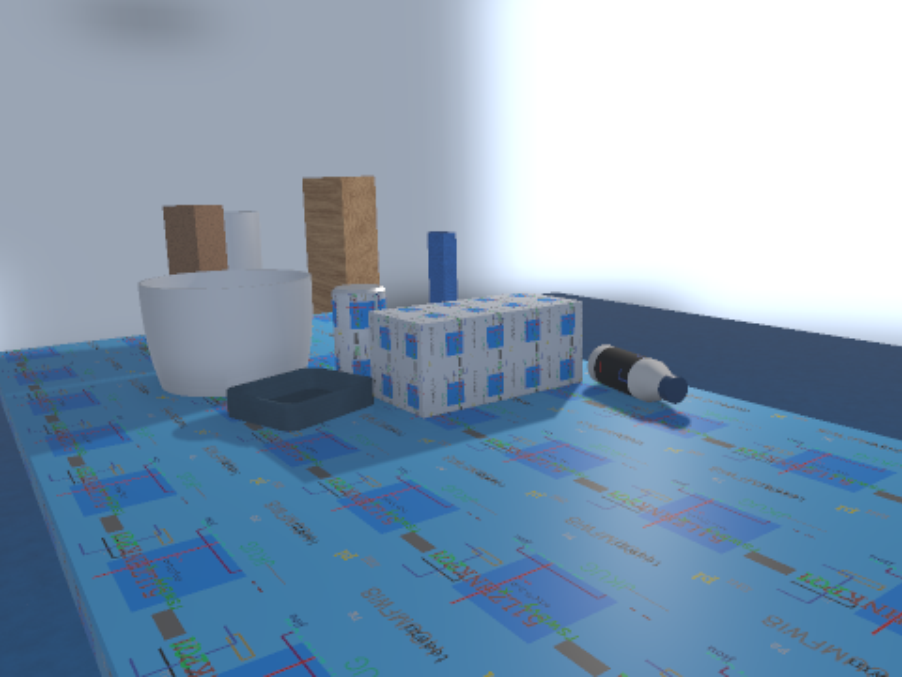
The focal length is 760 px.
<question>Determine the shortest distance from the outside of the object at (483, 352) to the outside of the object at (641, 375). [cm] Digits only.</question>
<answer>1.4</answer>
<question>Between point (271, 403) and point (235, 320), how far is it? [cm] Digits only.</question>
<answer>15.2</answer>
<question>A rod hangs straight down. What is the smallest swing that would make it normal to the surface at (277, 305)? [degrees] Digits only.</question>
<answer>89</answer>
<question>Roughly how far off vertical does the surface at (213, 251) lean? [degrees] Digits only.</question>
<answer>0</answer>
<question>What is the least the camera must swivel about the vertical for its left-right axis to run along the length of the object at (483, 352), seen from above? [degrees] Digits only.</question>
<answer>35</answer>
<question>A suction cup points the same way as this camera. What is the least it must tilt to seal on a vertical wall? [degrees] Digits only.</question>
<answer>11</answer>
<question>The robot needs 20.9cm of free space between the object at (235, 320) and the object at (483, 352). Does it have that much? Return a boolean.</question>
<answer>False</answer>
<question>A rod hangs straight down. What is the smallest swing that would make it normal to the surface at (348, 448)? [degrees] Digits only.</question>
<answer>0</answer>
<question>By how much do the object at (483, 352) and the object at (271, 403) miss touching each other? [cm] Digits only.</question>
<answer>1.0</answer>
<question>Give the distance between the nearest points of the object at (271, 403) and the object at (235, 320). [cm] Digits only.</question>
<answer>2.9</answer>
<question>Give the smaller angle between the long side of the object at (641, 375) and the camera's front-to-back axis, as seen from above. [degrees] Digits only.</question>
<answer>22</answer>
